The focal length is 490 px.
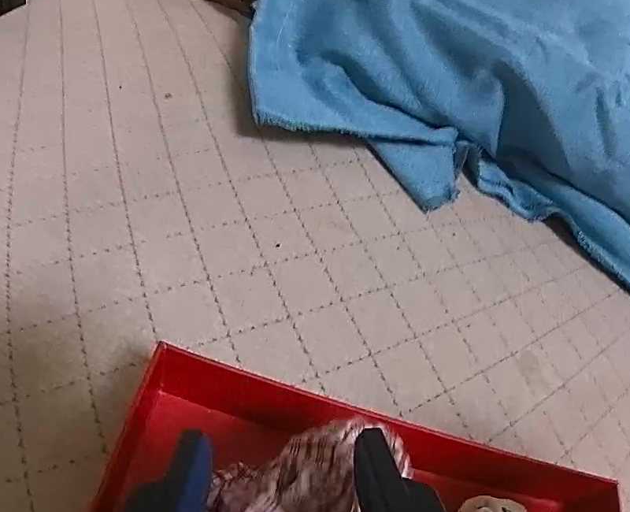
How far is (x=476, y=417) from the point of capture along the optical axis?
0.240m

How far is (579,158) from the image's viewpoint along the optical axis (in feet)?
1.257

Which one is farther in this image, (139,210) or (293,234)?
(293,234)

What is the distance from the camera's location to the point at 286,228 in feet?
0.951

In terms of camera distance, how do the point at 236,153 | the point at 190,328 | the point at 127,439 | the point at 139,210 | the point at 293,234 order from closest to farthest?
the point at 127,439 → the point at 190,328 → the point at 139,210 → the point at 293,234 → the point at 236,153

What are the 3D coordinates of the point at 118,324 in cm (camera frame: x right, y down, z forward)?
(-9.1, 3.0, 21.0)

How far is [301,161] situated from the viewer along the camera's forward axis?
341mm

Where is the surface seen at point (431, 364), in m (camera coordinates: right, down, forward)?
(0.064, 0.058, 0.254)

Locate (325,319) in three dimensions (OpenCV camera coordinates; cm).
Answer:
(0.6, 3.3, 25.1)

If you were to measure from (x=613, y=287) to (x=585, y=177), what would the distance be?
0.103 meters

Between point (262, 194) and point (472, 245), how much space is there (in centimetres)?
15.6

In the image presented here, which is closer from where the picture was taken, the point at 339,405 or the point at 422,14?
the point at 339,405

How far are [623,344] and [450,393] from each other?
0.670 feet

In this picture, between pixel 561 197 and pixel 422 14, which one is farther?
pixel 561 197

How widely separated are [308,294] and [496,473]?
5.24 inches

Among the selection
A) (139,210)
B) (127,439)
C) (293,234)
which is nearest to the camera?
(127,439)

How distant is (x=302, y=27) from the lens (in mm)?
392

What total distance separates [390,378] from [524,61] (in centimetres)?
29.2

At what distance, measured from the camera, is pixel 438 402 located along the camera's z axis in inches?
9.39

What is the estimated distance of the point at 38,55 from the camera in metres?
0.349

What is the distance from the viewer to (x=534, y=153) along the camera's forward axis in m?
0.403

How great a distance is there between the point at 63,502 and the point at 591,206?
0.468m

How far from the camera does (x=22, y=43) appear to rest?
36.0 cm
